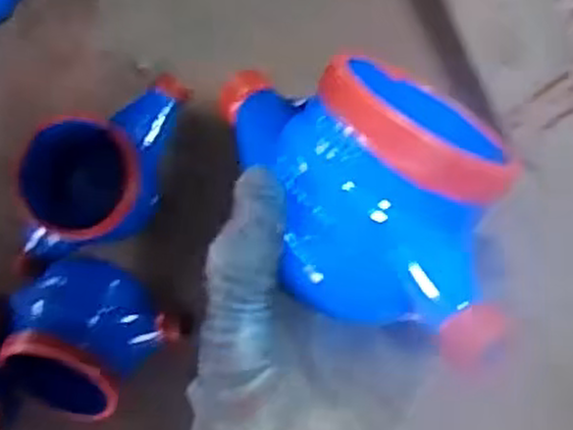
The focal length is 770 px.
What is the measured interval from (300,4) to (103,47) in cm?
14.5

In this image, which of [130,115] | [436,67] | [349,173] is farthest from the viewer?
[436,67]

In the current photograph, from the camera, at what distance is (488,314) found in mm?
568

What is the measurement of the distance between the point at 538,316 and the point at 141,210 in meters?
0.293

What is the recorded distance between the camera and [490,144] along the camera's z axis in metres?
0.303

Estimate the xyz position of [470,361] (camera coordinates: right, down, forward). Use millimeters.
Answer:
(131, 105, 564)

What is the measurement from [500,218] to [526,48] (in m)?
0.178

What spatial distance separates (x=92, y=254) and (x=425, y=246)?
0.956 feet

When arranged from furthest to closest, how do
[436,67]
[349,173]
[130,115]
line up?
1. [436,67]
2. [130,115]
3. [349,173]

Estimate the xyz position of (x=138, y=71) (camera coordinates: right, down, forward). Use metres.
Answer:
(-0.106, -0.103, 0.550)

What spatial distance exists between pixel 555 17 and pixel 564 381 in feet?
0.978

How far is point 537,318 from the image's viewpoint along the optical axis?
0.569 metres

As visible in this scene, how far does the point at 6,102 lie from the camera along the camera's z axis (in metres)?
0.530

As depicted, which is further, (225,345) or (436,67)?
(436,67)

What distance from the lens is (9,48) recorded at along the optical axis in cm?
53.7

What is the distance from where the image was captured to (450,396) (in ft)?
1.837

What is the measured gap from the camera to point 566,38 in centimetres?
36.8

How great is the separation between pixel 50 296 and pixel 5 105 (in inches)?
5.63

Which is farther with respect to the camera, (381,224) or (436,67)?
(436,67)

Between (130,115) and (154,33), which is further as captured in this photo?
(154,33)

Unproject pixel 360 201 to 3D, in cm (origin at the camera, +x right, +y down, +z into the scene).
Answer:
(2.5, -0.5, 26.6)

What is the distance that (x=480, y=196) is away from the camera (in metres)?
0.272

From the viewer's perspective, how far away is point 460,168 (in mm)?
265
